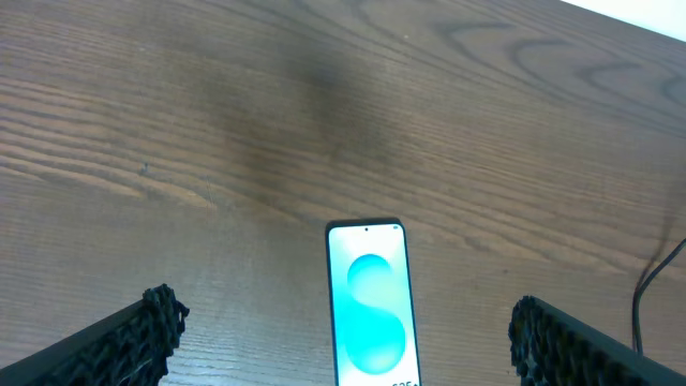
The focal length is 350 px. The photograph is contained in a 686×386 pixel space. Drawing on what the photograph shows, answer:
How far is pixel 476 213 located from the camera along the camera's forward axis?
0.364 metres

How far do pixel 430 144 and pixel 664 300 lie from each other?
0.328 meters

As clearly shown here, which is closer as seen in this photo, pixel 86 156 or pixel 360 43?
pixel 86 156

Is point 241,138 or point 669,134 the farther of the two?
point 669,134

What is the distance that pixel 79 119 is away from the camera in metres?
0.294

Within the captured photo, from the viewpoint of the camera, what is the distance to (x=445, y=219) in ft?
1.161

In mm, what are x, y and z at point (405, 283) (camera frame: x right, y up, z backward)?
(55, -83, -320)

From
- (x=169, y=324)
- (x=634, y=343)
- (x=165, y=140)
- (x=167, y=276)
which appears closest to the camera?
(x=169, y=324)

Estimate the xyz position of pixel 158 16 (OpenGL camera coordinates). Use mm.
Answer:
(-180, 169, -330)

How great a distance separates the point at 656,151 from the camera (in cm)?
44.5

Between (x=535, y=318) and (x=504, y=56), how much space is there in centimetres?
41.3

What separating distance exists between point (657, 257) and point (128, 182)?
0.571m

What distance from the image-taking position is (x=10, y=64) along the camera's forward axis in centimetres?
29.1

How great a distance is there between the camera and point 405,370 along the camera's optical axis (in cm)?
30.4

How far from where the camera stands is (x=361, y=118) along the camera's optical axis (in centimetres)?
35.6

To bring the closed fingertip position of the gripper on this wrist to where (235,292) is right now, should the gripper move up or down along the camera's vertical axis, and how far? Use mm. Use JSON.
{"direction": "down", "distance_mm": 50}

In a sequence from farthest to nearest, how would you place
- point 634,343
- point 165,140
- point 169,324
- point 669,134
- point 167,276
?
point 669,134
point 634,343
point 165,140
point 167,276
point 169,324

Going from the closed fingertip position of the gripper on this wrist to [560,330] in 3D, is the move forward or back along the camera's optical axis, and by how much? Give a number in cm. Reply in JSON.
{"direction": "back", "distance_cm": 1.8}

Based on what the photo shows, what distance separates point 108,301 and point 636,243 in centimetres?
54.5

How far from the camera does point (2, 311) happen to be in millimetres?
254

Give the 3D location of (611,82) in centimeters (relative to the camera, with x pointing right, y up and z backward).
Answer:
(35.0, 14.7, -45.4)

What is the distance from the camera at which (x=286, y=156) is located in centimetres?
32.9

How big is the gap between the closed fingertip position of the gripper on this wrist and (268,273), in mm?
221

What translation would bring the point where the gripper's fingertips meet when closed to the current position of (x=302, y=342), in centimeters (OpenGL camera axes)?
(-3.6, -9.4, -20.2)

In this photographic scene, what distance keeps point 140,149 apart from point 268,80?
0.432 feet

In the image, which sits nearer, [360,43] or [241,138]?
[241,138]

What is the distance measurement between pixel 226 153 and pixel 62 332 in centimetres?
18.5
